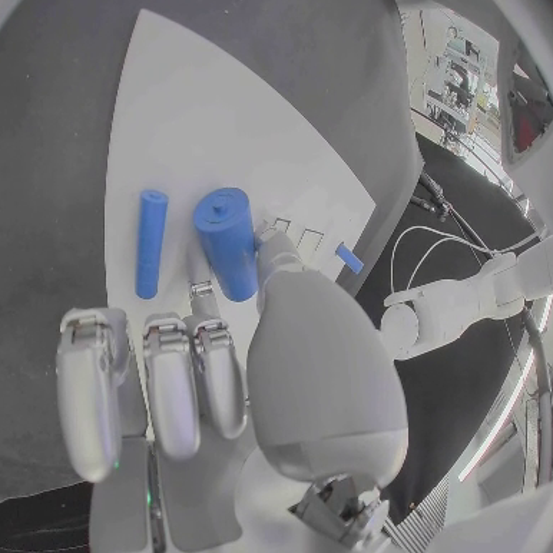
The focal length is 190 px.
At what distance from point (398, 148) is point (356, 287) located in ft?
1.389

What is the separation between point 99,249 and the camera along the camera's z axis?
8.1 centimetres

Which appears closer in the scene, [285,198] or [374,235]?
[285,198]

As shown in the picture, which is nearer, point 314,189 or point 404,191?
point 314,189

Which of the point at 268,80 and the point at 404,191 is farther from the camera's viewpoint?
the point at 404,191

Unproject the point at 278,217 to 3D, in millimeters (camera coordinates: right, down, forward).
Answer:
(2, -43, 171)

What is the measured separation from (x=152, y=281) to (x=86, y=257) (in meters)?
0.043

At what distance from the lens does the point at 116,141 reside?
6.2 cm

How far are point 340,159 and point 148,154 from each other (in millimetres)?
187

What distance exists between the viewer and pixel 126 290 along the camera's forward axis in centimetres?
10.0

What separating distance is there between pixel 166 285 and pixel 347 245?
30.3 cm

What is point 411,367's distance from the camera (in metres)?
0.749

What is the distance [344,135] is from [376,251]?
47.9 cm

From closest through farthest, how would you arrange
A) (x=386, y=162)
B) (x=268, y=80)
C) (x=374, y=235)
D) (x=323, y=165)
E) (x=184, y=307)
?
(x=268, y=80) < (x=184, y=307) < (x=323, y=165) < (x=386, y=162) < (x=374, y=235)

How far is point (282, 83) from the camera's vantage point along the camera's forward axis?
0.107 meters

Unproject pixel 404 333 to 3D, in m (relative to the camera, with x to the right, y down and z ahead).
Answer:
(0.264, 0.088, 0.342)

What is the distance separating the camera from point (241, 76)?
0.088 meters

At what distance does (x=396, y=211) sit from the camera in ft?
1.737

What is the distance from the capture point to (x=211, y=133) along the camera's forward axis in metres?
0.095

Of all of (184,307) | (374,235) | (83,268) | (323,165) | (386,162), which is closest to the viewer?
(83,268)

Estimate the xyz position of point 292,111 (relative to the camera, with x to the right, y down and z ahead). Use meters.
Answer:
(0.014, -0.098, 0.124)

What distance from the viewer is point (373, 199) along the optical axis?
0.331m

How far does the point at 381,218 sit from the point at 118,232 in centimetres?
51.1
